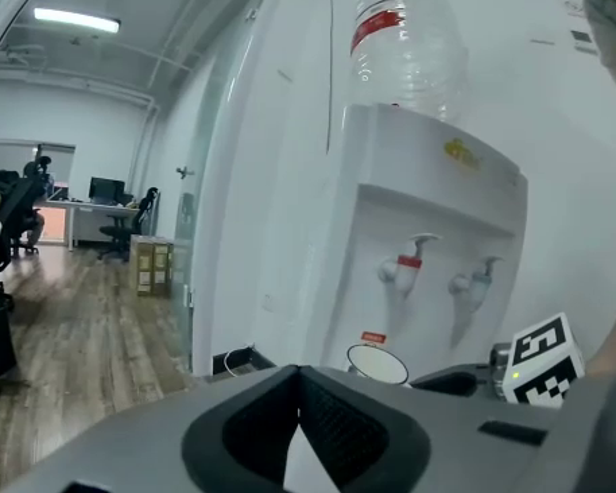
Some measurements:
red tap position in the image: x=410, y=261
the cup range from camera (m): 0.225
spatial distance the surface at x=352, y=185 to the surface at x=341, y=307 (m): 0.146
